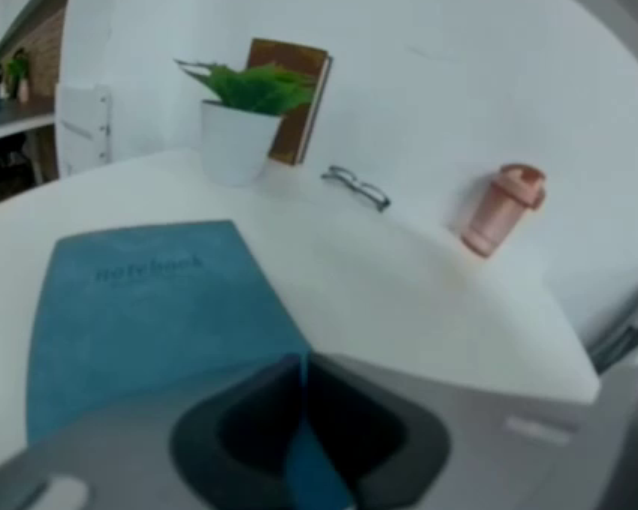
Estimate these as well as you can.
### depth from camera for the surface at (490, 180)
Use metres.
0.369

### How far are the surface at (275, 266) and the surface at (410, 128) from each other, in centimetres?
36.8

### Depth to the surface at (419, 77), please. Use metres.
0.320

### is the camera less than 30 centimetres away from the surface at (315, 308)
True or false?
true

